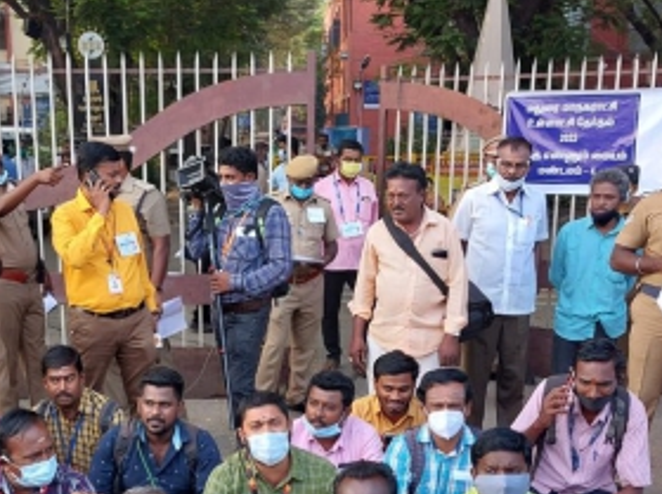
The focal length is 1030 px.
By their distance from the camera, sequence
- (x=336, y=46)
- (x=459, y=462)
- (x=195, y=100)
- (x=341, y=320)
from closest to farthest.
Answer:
(x=459, y=462) < (x=195, y=100) < (x=341, y=320) < (x=336, y=46)

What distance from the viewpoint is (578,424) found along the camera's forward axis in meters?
4.70

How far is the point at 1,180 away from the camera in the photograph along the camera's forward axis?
6.21 metres

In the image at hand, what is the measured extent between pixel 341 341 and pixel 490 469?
567 centimetres

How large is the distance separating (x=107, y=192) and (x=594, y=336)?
2991 mm

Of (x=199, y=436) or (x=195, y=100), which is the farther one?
(x=195, y=100)

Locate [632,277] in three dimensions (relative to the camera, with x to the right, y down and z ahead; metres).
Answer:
(1.76, 0.19, 6.25)

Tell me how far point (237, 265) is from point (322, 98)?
11.1m

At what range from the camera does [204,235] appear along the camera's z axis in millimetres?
6418

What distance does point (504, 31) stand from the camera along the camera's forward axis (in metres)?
9.54

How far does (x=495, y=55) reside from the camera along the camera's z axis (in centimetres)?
936

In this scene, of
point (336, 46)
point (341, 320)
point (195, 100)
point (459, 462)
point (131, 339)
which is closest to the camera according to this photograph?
point (459, 462)

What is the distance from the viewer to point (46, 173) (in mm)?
5447

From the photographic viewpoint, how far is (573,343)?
20.9 ft

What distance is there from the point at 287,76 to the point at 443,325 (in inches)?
94.8

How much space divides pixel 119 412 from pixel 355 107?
4740mm

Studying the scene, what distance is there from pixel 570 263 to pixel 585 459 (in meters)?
1.79

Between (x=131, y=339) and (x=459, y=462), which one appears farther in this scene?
(x=131, y=339)

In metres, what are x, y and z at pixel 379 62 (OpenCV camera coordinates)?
(1.22, -4.79, 27.89)

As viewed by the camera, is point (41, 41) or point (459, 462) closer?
point (459, 462)

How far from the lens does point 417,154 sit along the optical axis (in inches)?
458

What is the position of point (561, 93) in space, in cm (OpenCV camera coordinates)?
(158, -105, 748)

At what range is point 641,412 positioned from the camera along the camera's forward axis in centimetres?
470
